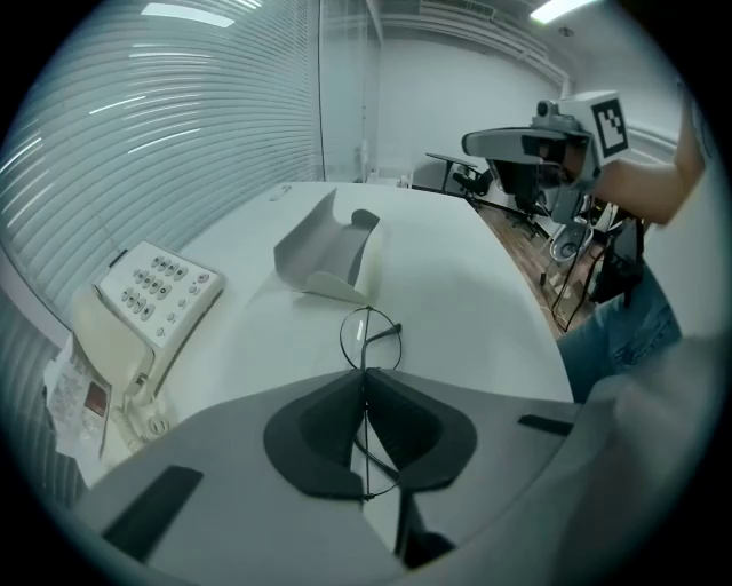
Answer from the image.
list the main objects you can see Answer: A corded phone, thin-framed glasses, an open grey holder, some crumpled paper or packaging, a white table, window blinds and a second gripper device with a marker.
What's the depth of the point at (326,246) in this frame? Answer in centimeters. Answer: Its depth is about 22.9 centimetres.
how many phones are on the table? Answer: There is one phone on the table.
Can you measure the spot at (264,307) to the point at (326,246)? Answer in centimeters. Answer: Best guess: 11.4 centimetres.
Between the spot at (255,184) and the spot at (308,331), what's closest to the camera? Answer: The spot at (308,331) is the nearer one.
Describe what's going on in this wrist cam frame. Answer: The gripper is over a white table, with a pair of glasses between its jaws and an open grey holder just beyond. A corded phone sits on the left beside window blinds. On the right, someone in jeans has a second gripper device with a black and white marker on it.
